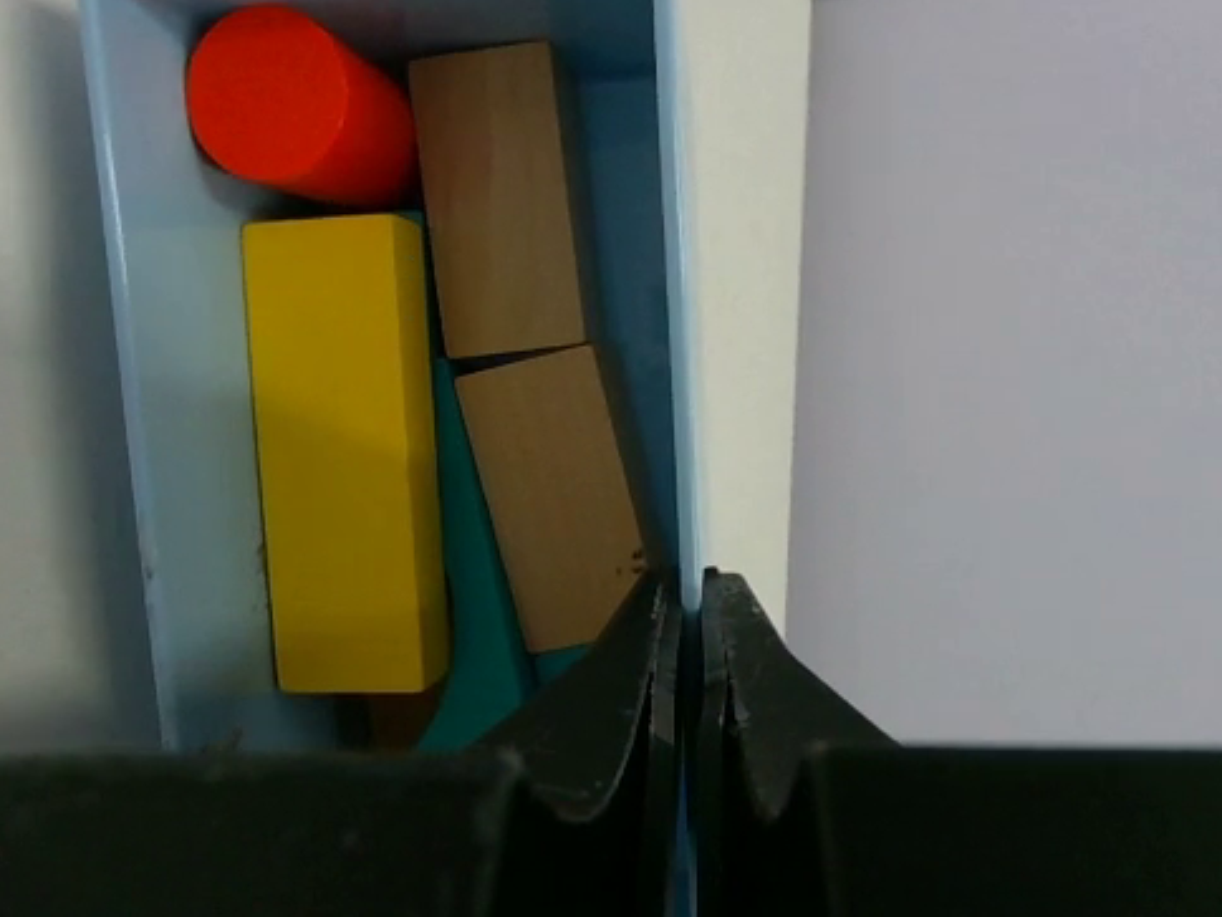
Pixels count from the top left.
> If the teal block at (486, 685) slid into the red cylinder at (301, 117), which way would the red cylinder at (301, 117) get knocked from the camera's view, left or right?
left
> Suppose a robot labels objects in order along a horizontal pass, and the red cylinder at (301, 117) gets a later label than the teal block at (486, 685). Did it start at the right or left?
right
